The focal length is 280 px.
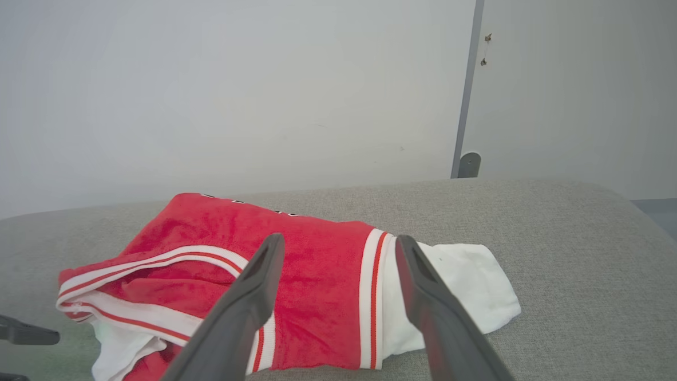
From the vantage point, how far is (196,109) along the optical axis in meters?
0.515

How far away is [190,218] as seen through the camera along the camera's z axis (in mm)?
251

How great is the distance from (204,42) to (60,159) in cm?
44.4

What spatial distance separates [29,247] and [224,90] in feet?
1.209

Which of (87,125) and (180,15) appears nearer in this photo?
(180,15)

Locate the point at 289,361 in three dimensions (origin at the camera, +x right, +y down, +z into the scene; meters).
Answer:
(-0.034, 0.120, 0.196)

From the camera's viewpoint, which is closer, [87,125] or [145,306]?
[145,306]

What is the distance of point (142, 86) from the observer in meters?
0.492

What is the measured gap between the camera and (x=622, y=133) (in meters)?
0.563

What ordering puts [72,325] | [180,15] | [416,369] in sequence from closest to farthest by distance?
[416,369] < [72,325] < [180,15]

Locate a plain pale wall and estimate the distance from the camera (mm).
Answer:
(199, 91), 495 mm

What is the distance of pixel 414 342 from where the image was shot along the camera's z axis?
8.10 inches

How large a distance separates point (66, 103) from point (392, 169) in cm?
63.9

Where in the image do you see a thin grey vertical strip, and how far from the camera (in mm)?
(466, 91), 500 mm

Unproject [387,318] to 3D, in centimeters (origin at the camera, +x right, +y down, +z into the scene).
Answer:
(3.6, 9.4, 20.6)

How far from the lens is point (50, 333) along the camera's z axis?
0.212 meters

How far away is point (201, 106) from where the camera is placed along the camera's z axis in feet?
1.675

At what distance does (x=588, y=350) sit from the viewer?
0.196 meters

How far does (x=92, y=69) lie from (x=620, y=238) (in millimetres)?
782
